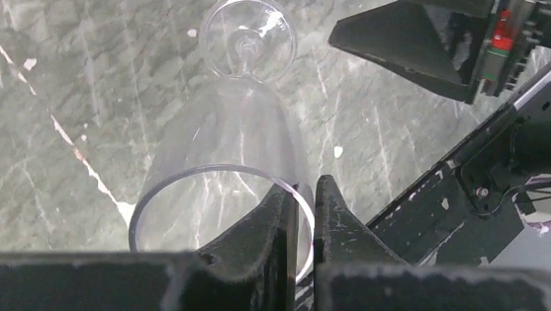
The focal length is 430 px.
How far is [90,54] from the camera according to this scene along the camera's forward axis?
0.32 meters

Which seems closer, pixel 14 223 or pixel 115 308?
pixel 115 308

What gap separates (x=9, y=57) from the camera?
305 millimetres

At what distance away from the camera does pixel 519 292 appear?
0.103 ft

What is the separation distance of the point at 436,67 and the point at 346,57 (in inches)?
7.26

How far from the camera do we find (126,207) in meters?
0.33

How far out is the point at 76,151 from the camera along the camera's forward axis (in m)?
0.32

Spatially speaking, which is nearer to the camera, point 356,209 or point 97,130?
point 97,130

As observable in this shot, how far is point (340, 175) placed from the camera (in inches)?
15.21

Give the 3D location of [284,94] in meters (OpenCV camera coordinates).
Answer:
(0.009, -0.053, 0.368)

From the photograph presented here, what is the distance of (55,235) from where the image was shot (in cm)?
31.5

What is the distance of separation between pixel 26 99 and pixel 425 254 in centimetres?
36.2

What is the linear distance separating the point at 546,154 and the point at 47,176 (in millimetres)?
431

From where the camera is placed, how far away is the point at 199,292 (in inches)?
1.57

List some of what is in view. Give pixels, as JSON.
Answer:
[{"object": "wine glass", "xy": [235, 119]}]

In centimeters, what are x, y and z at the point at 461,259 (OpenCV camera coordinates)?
(19.3, 10.8, 42.7)

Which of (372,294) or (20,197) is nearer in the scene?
(372,294)

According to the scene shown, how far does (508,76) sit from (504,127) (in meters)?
0.30
